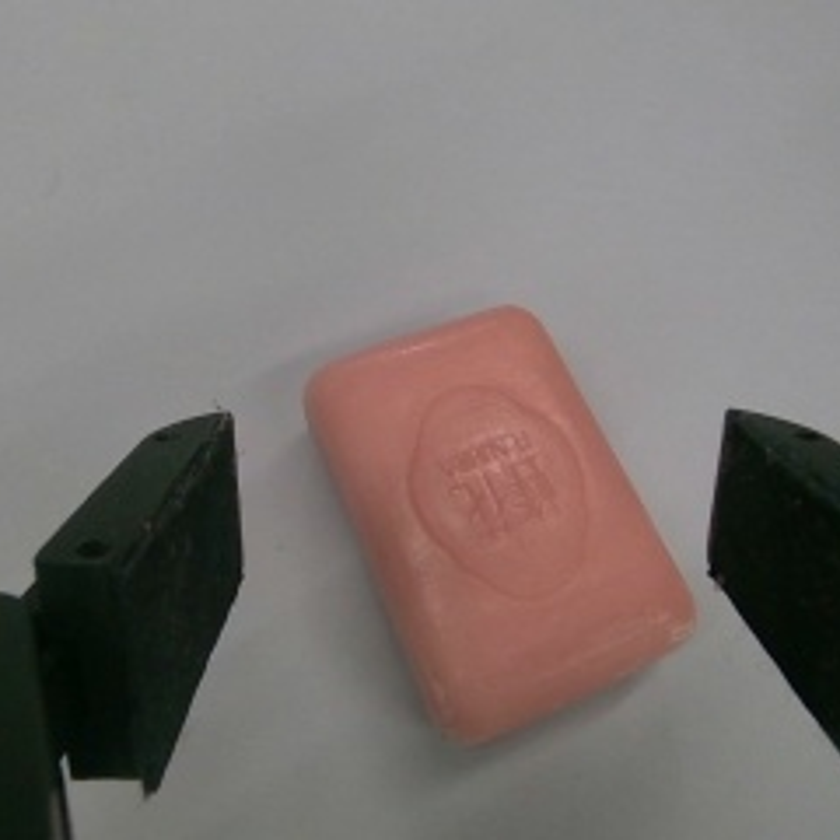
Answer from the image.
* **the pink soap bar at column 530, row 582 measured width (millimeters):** 52
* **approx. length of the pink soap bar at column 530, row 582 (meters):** 0.077
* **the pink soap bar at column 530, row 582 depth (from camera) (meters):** 0.139
